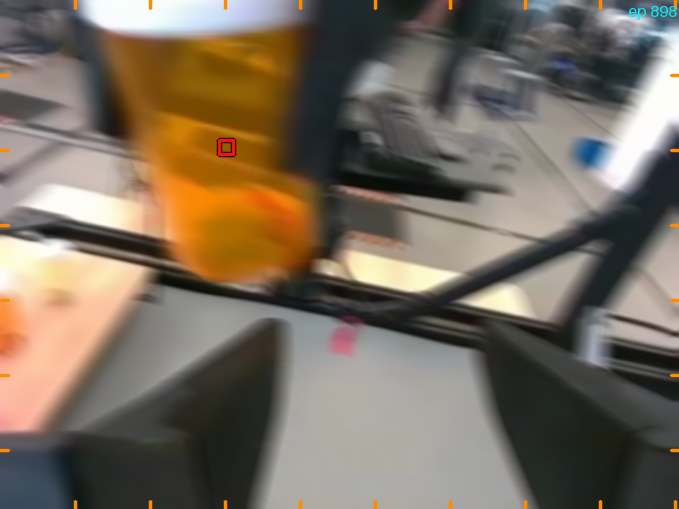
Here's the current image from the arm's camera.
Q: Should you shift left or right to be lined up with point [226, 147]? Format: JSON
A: {"estimate": "left"}
